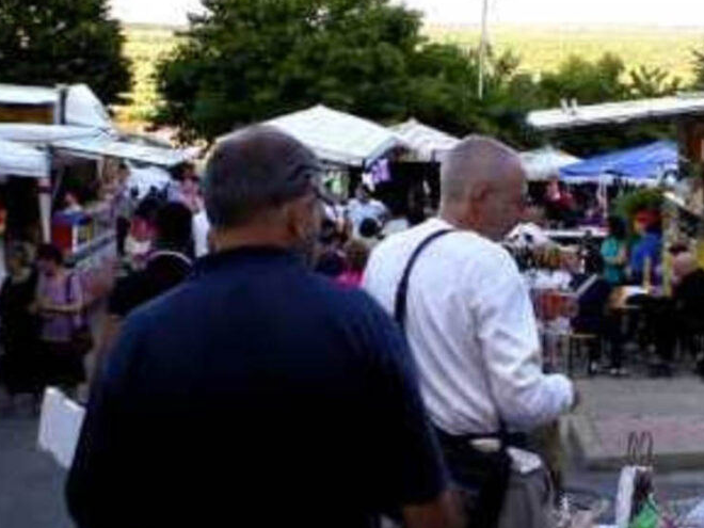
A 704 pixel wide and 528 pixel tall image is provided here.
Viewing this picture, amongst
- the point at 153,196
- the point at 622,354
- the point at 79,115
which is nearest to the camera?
the point at 622,354

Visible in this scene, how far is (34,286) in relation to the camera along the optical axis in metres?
15.3

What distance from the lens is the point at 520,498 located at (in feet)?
16.2

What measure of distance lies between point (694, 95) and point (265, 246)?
1803 cm

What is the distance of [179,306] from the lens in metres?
3.25

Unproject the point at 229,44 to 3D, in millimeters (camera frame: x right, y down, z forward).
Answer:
(-3332, -5994, 52057)

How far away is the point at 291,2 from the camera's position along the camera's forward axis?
174ft

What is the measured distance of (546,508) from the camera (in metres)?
5.06

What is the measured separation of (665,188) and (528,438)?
20974 mm

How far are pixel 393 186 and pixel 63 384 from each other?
902 inches

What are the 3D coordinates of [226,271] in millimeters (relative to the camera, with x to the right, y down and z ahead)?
(-215, 13, 3272)

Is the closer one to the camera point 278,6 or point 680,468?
point 680,468

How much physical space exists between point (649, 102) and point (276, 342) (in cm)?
1849

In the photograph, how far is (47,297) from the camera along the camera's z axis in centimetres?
1534

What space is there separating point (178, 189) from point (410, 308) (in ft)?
73.4

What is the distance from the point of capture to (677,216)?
2202 cm

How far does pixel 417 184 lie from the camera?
3715 centimetres

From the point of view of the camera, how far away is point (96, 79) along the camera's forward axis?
59.0 meters

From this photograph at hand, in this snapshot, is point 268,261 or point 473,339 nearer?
point 268,261

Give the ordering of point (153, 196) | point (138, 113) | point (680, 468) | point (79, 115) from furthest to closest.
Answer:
point (138, 113)
point (153, 196)
point (79, 115)
point (680, 468)

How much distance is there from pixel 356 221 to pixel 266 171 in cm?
2174

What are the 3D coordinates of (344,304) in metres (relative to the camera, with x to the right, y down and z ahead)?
(-0.01, 0.07, 3.21)
